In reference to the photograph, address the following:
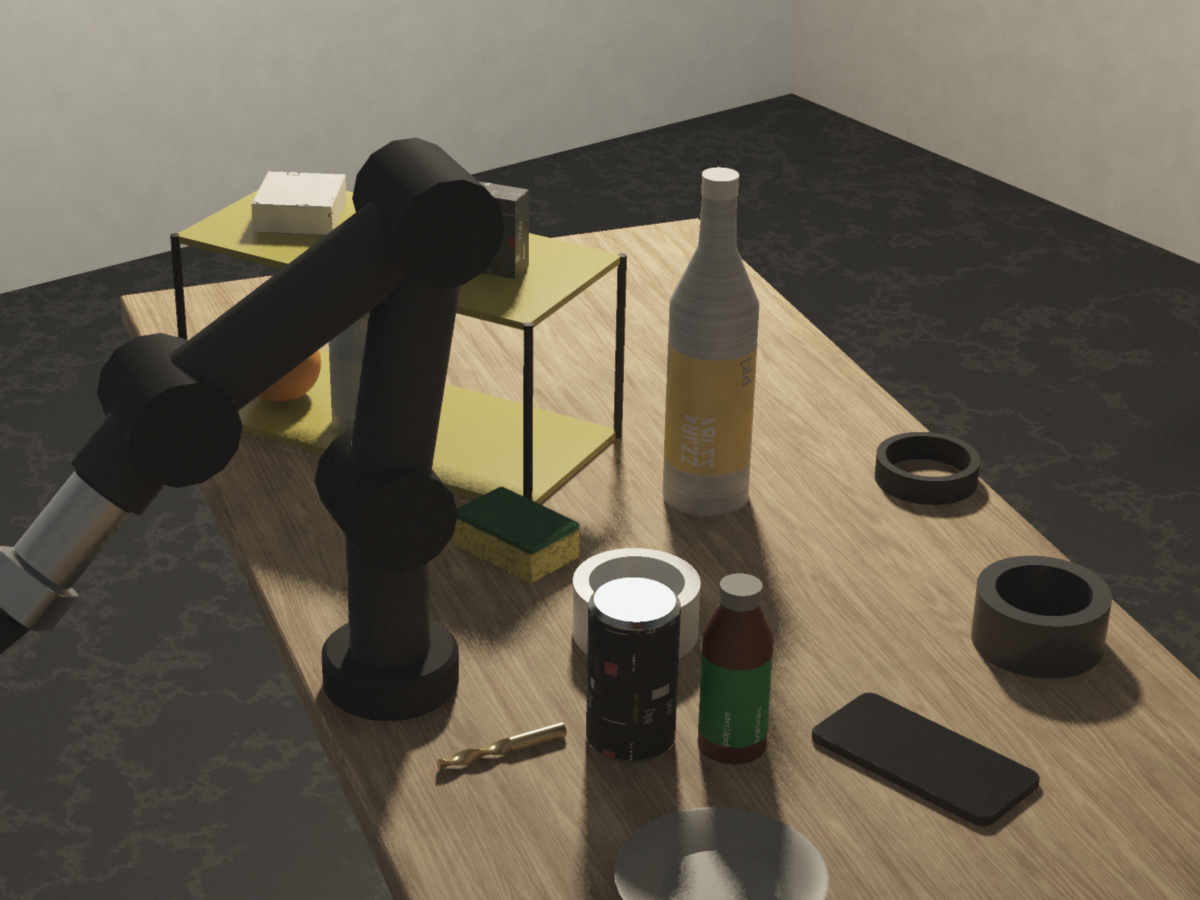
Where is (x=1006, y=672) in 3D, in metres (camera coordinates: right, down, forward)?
(0.315, 0.173, 1.746)

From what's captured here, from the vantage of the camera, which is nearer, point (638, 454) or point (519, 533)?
point (519, 533)

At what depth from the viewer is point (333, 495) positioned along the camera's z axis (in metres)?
1.623

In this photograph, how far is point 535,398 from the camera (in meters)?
2.141

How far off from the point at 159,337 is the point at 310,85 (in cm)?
297.2

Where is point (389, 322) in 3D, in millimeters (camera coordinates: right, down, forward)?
(-145, -88, 1553)

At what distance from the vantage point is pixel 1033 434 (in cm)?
380.0

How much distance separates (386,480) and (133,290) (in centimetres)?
277.7

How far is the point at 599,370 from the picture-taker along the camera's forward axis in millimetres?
2196

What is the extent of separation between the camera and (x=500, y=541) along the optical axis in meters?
1.853

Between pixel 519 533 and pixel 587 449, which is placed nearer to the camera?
pixel 519 533

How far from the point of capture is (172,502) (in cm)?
354.3

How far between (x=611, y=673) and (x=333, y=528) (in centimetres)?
41.1

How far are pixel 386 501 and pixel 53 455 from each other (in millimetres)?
2212

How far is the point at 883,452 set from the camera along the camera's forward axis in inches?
79.06

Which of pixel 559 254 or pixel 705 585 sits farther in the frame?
pixel 559 254

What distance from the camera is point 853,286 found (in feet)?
14.181
